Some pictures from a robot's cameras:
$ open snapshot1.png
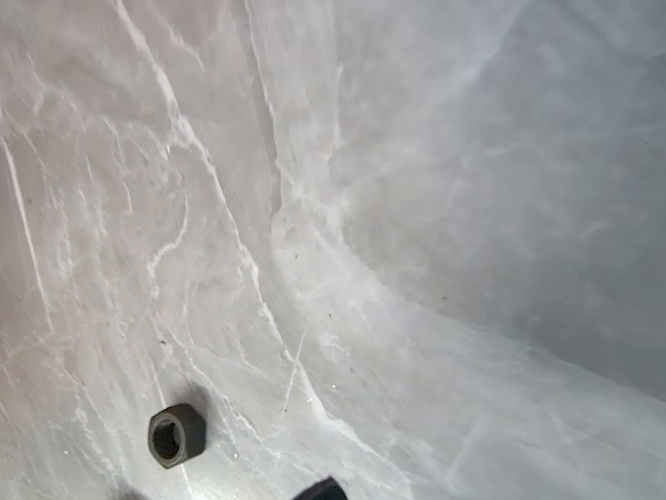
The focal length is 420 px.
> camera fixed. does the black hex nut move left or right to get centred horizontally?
right
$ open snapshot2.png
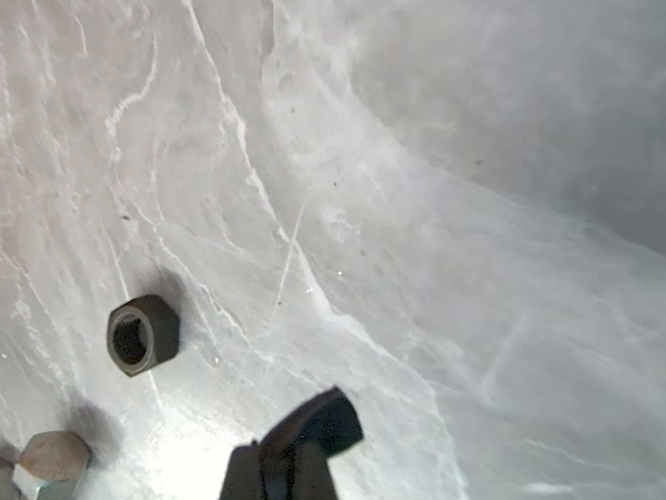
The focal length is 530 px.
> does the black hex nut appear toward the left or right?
left
